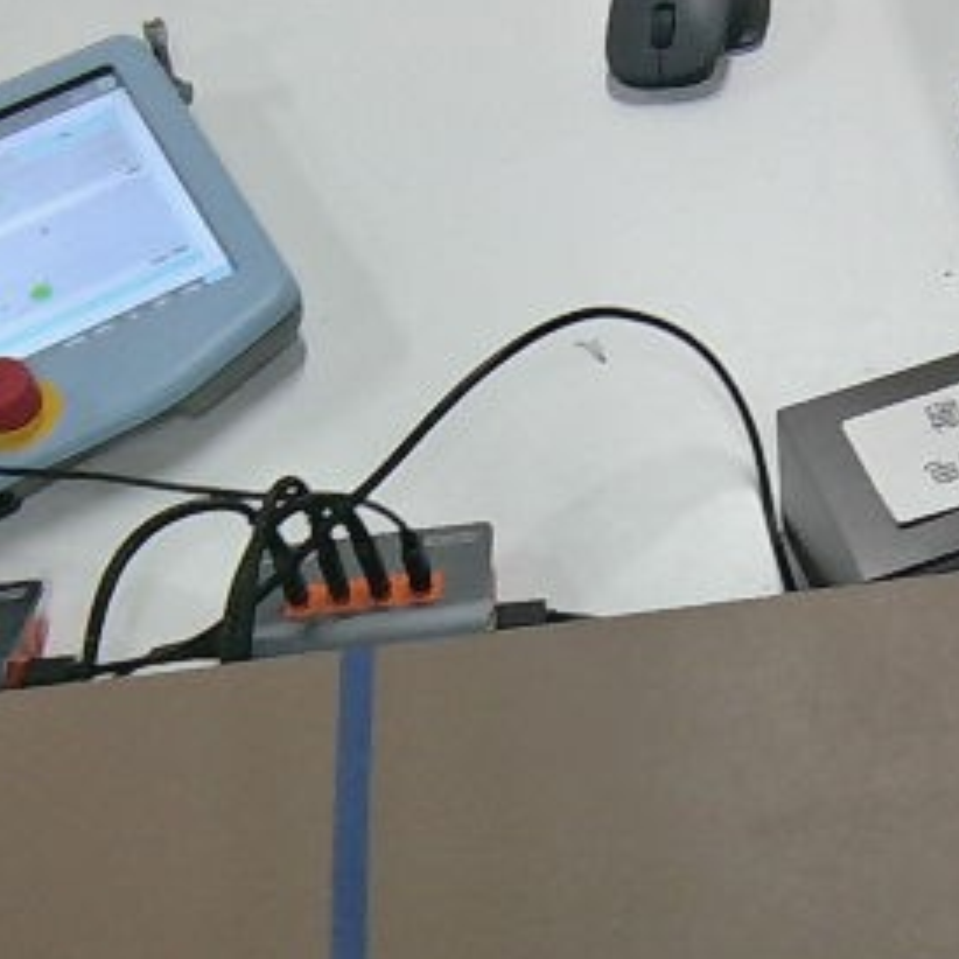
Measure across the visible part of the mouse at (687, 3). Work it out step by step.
Real span ~ 7.6 cm
Edge pixels: (610, 3), (768, 3)
Apparent span = 768 - 610 = 158 px
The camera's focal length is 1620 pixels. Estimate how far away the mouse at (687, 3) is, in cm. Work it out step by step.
Depth = focal length * real span / apparent span = 1620 * 7.6 / 158 = 77.9 cm
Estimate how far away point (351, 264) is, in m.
0.716
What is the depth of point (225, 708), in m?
0.475
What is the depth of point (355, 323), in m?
0.697
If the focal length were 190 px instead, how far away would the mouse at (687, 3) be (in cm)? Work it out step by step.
Depth = focal length * real span / apparent span = 190 * 7.6 / 158 = 9.1 cm
